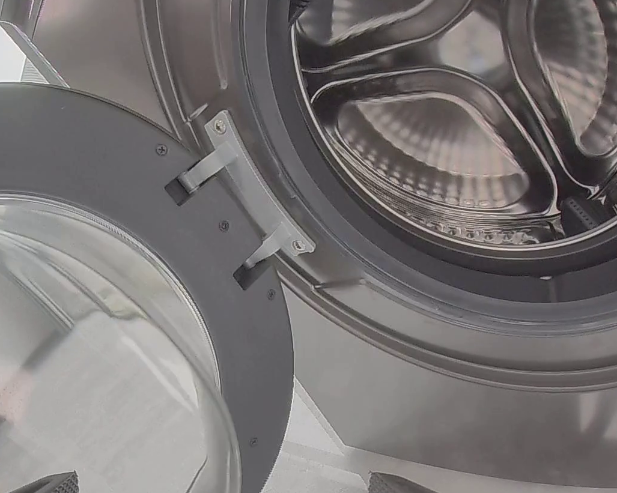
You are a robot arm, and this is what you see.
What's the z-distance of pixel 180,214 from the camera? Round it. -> Approx. 20 cm.
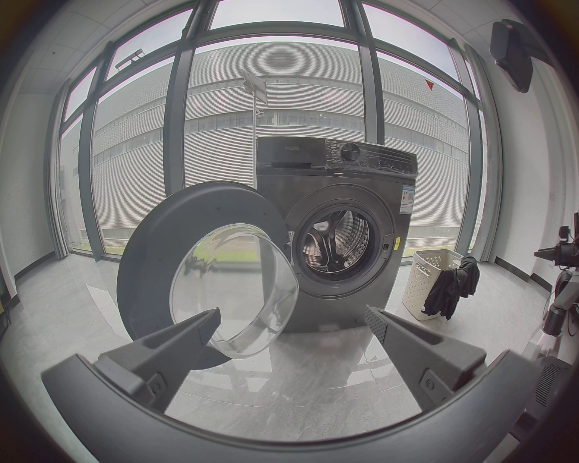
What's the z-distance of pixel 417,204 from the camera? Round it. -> Approx. 119 cm.
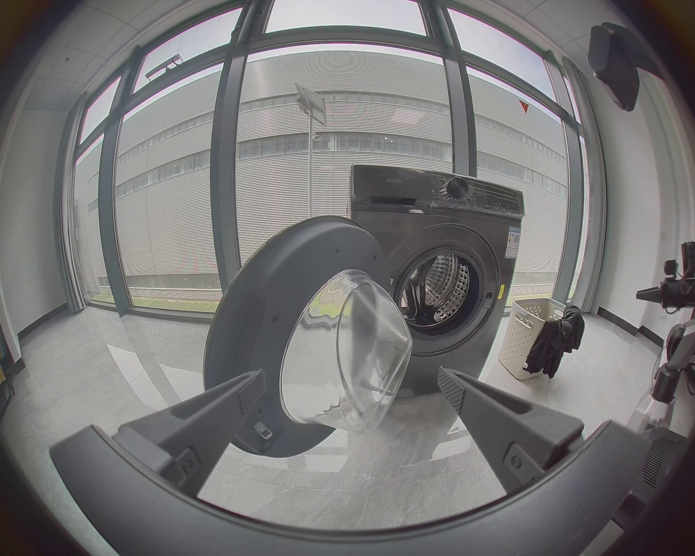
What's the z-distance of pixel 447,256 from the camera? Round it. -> Approx. 55 cm.
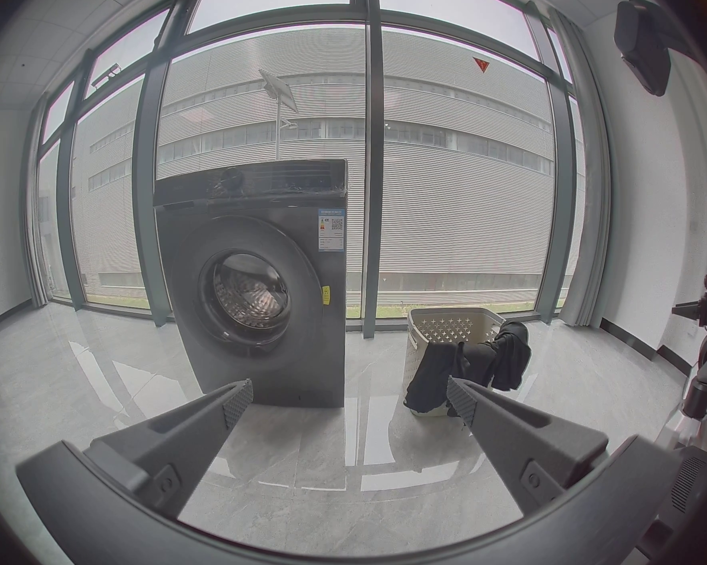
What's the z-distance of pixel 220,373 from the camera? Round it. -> Approx. 64 cm.
